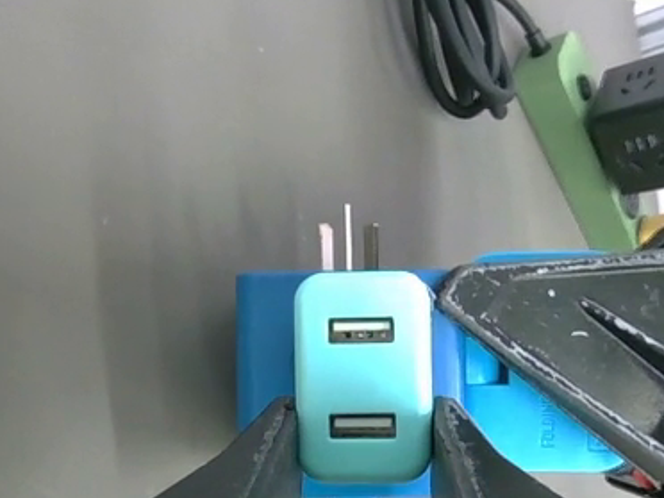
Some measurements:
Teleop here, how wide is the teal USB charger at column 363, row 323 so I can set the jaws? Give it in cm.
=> 2.5 cm
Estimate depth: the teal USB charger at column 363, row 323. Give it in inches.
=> 5.1 in
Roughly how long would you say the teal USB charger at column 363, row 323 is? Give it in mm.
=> 39 mm
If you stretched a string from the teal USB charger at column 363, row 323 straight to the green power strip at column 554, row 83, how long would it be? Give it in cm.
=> 32.3 cm
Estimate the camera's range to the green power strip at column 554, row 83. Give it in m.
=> 0.398 m
